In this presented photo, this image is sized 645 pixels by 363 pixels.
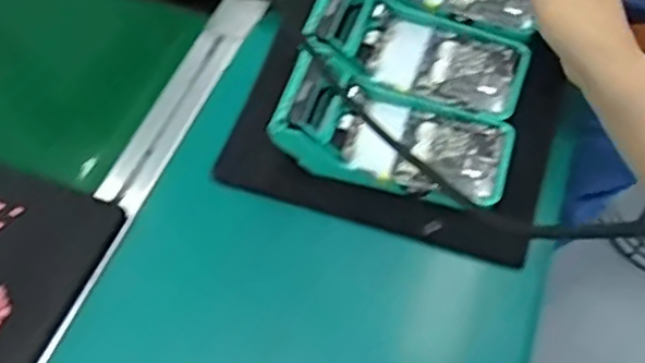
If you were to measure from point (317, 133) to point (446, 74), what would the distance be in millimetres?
134

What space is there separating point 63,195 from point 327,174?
20.5 centimetres

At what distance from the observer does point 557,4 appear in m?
0.48

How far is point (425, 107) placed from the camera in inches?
21.23

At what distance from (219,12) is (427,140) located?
24.3 centimetres

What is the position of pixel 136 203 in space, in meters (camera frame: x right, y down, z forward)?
(-0.145, 0.015, 0.552)

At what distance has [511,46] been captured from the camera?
0.55 metres

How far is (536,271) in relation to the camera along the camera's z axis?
1.615 ft

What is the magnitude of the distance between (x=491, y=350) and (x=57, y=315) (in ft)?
1.02

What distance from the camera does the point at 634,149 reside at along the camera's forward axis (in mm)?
488

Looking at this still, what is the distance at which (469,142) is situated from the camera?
0.52 meters

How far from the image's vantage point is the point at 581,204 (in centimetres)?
88.8

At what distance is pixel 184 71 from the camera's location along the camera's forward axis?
64.6cm

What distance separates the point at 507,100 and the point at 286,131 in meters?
0.18

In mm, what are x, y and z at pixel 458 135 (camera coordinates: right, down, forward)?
(106, -36, 531)

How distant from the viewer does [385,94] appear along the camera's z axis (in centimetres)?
54.1

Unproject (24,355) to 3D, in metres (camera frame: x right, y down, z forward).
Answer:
(-0.205, 0.118, 0.499)
